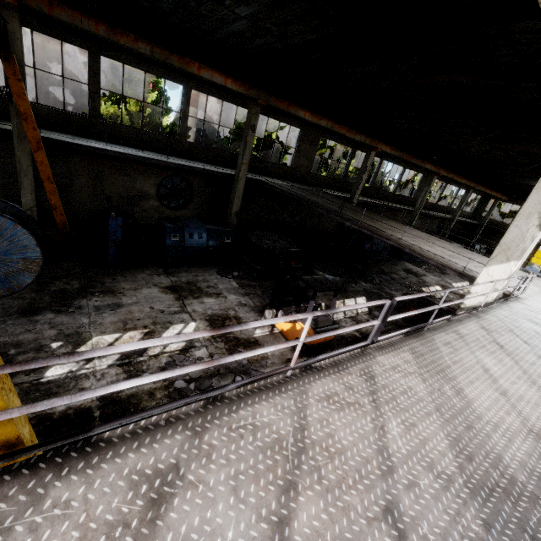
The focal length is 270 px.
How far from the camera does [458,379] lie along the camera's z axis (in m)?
2.99

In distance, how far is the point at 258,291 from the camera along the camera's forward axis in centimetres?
1220

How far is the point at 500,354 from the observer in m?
3.79

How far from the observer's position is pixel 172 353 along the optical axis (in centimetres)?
762

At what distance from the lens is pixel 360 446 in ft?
6.38

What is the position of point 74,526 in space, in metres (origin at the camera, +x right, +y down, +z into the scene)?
(-0.88, 1.15, 1.22)

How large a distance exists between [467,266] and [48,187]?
583 inches

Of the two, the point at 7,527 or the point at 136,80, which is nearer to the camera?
the point at 7,527

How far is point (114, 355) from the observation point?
23.2 ft

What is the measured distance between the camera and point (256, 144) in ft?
78.4

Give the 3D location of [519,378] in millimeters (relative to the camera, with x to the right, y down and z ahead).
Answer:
(3079, 1333, 3346)

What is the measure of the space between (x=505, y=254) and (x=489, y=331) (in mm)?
2403

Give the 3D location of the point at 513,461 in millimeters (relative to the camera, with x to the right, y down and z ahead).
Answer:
(1957, 1535, 2178)

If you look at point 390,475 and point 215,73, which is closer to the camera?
point 390,475

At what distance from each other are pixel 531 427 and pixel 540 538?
1.22 m

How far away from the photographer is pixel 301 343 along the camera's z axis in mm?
2213

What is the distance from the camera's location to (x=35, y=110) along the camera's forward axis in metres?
11.6

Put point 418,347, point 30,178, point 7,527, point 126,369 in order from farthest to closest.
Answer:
1. point 30,178
2. point 126,369
3. point 418,347
4. point 7,527

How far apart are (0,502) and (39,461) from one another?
0.61 ft

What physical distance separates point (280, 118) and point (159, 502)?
1968 centimetres

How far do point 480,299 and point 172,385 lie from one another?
7.56 m

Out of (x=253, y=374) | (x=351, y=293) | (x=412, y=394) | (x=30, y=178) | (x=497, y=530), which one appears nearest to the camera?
(x=497, y=530)

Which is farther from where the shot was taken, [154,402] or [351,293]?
[351,293]
